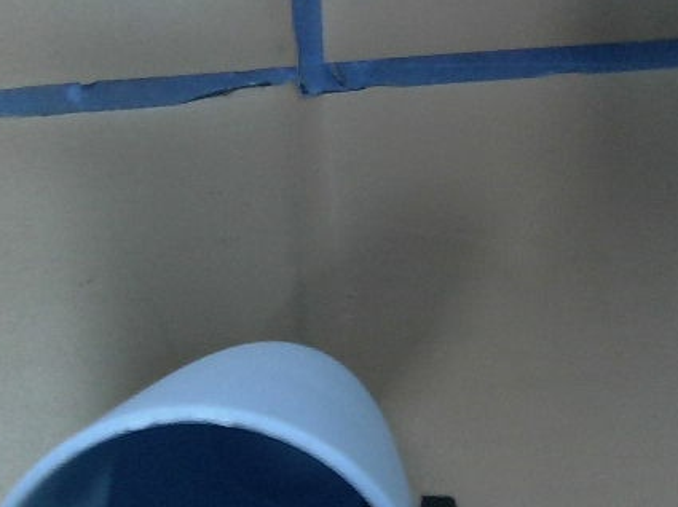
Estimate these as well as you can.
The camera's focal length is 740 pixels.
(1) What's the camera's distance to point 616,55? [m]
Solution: That's 0.248m.
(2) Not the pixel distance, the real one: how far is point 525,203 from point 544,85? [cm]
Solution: 4.0cm or so.
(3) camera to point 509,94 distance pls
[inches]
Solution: Estimated at 9.8in.
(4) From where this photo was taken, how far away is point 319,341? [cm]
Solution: Its depth is about 25.0cm.
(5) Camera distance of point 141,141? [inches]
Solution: About 9.7in.
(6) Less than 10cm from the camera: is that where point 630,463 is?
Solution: no
